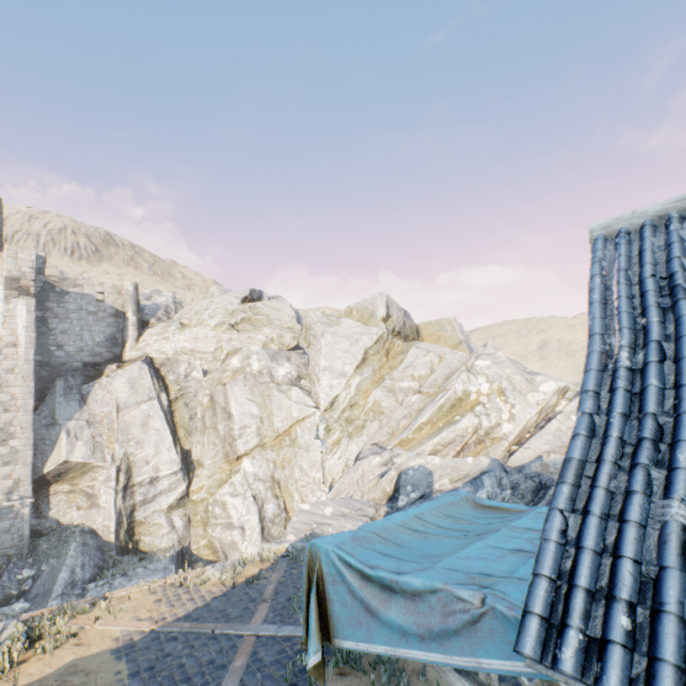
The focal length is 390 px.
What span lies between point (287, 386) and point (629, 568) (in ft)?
78.2

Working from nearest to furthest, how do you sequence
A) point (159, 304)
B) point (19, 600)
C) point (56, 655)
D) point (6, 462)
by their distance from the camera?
point (56, 655), point (19, 600), point (6, 462), point (159, 304)

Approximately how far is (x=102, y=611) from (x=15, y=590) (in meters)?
16.7

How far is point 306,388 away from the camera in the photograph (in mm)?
25173

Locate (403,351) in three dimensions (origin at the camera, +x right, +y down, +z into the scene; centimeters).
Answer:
(400, 68, 2674)

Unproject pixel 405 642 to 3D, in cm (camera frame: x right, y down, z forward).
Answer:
(59, 285, 362)

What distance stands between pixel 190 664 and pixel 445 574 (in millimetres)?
6452

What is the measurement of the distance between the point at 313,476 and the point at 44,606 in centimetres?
1460

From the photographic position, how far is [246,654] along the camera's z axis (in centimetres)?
726

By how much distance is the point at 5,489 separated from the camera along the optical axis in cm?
2102

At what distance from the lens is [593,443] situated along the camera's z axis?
8.78 feet

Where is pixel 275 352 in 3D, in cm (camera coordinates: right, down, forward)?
(-483, 79, 2757)

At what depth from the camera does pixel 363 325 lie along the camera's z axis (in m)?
27.9

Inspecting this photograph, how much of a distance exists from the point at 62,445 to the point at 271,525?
14058 millimetres

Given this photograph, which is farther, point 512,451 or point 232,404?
point 232,404

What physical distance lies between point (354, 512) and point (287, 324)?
1951 cm

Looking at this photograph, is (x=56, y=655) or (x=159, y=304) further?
(x=159, y=304)

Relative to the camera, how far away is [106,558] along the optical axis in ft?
69.0

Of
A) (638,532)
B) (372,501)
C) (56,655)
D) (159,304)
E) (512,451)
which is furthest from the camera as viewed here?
(159,304)

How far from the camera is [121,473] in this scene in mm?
23646

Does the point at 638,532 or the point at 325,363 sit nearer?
the point at 638,532

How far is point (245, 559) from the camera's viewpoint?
1153 cm

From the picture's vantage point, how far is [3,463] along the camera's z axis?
69.3 ft
